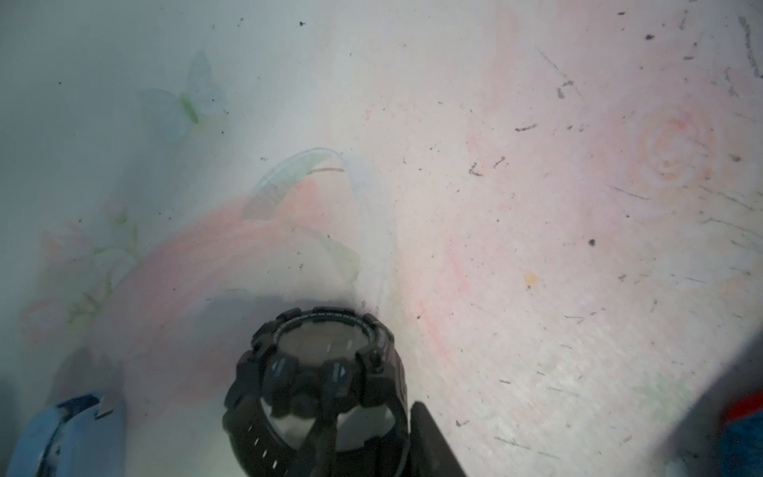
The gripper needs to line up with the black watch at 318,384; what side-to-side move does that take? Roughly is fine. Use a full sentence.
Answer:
Measured left/right from the fingertips, the black watch at 318,384 sits 2 centimeters to the left.
